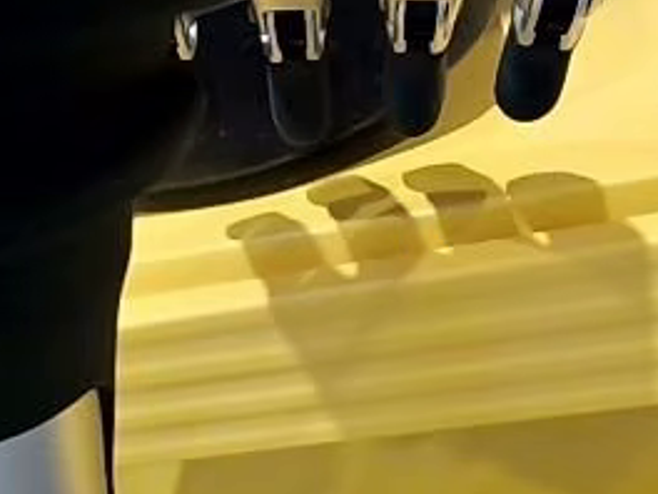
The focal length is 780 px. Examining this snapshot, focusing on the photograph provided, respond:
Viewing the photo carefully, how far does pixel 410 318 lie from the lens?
0.512 ft

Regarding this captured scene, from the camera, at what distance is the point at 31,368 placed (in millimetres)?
65

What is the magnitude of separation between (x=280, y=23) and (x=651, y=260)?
0.268 ft

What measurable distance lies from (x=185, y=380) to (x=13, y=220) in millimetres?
115

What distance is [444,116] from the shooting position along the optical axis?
191 millimetres

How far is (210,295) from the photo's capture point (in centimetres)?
16.4

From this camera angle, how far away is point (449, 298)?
154 mm

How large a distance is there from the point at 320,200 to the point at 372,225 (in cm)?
1.4

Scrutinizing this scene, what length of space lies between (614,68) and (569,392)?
0.080 meters

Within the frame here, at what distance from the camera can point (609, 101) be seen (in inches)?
7.01

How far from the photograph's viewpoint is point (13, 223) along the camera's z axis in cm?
5.7

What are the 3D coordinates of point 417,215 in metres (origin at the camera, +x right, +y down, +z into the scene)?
(0.018, -0.006, 0.161)

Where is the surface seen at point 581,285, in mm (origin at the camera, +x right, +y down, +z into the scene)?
(49, 7, 149)

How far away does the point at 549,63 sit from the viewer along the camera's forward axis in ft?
0.461

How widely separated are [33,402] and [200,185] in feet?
0.391

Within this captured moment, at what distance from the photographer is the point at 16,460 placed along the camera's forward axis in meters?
0.069

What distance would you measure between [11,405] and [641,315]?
0.121 m

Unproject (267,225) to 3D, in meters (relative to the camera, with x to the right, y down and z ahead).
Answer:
(-0.013, -0.005, 0.170)
